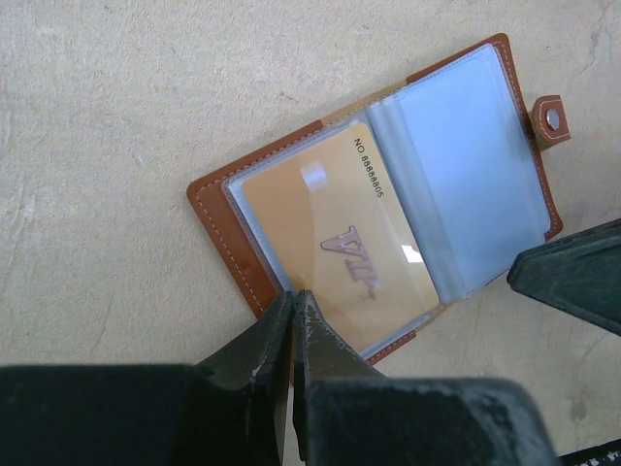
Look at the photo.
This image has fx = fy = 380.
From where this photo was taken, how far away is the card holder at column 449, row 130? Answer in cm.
16
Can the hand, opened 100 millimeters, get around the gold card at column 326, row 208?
Yes.
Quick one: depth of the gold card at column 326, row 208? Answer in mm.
148
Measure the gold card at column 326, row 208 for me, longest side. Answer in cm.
8
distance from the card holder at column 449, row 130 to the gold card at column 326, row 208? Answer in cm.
6
